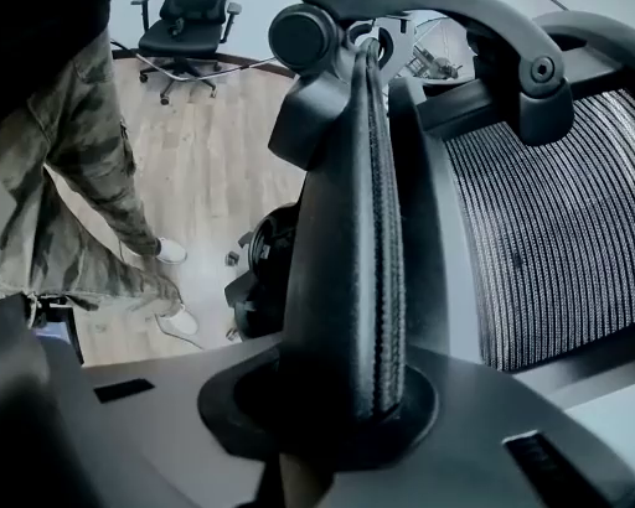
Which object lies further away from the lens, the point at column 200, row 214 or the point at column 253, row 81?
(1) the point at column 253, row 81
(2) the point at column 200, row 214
(1)
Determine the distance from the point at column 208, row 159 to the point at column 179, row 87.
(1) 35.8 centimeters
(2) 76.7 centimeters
(2)
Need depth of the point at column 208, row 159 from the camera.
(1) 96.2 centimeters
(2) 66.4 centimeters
(1)
